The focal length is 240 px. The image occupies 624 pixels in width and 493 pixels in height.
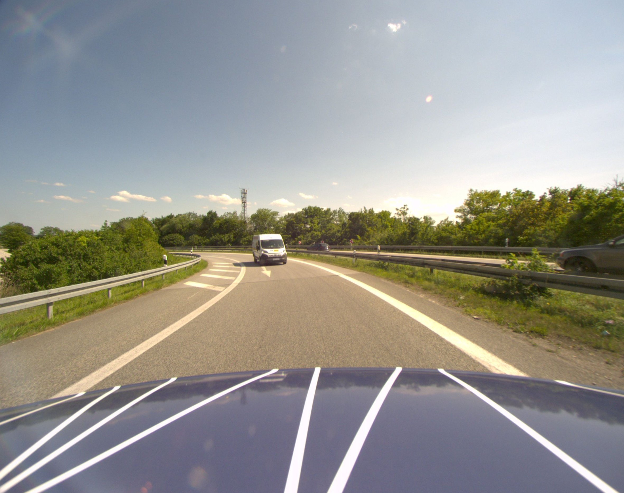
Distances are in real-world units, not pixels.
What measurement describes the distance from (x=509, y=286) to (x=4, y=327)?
12.3m

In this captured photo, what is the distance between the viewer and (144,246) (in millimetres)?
18294

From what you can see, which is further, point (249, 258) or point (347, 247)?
point (347, 247)

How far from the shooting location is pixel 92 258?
1529cm

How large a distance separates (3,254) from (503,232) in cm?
4645

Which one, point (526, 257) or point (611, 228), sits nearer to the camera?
point (611, 228)

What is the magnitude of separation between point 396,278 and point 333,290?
3.10 metres

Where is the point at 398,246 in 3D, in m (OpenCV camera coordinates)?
(9.89, 0.05, 26.81)

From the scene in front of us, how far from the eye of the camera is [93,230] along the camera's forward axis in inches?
843

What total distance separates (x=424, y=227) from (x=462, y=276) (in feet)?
80.9

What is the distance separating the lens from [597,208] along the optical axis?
43.0ft

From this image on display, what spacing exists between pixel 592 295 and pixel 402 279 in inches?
211

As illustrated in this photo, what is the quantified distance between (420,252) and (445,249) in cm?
288

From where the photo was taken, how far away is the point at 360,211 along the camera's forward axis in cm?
4483

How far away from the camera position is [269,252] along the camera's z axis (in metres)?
18.0

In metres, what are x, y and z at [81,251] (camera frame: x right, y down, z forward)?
(-14.23, 0.29, 15.25)

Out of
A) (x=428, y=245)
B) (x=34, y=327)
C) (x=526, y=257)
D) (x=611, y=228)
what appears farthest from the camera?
(x=428, y=245)

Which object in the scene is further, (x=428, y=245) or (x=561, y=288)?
(x=428, y=245)

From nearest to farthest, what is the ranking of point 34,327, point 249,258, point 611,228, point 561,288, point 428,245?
point 561,288 → point 34,327 → point 611,228 → point 428,245 → point 249,258

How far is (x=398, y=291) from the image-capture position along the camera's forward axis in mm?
7780

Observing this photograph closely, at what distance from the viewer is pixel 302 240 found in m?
52.6

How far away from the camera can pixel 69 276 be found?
47.1 feet

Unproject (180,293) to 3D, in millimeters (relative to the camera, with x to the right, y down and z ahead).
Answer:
(-5126, 1817, 9524)
